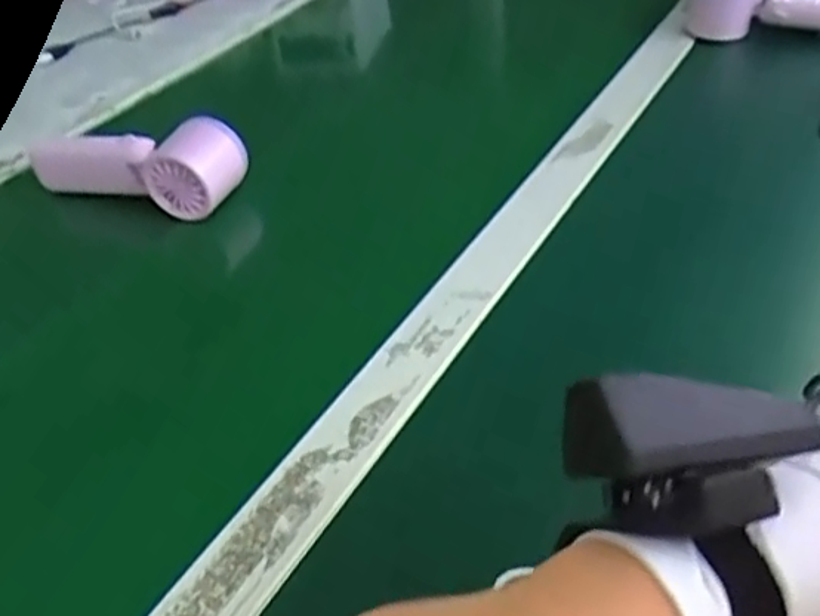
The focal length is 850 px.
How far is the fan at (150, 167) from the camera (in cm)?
62.6
